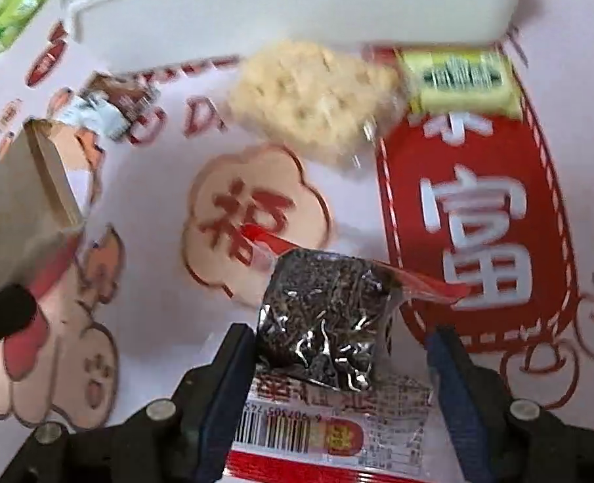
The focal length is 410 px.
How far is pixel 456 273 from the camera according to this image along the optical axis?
170mm

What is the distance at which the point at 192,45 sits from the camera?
9.30 inches

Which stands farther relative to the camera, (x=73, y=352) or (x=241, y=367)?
(x=73, y=352)

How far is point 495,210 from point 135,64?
0.256 metres

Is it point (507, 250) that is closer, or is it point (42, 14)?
point (507, 250)

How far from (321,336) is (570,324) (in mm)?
121

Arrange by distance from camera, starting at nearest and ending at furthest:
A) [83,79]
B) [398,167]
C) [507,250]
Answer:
[507,250] < [398,167] < [83,79]

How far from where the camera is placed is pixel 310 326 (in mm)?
114

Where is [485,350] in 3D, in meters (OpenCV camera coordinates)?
(0.080, 0.048, 0.155)

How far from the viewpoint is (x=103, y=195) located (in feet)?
0.774

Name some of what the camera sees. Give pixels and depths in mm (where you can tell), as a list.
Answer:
- green packet (462,81): 185 mm
- green bag (6,12)

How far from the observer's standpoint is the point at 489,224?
0.174 metres

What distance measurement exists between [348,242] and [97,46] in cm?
22.0

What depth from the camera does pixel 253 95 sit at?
200 millimetres

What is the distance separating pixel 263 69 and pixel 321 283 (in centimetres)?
13.8

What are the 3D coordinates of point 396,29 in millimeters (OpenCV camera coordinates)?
(56, -125, 207)

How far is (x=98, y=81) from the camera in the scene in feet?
0.842

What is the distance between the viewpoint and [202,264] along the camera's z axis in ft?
0.661
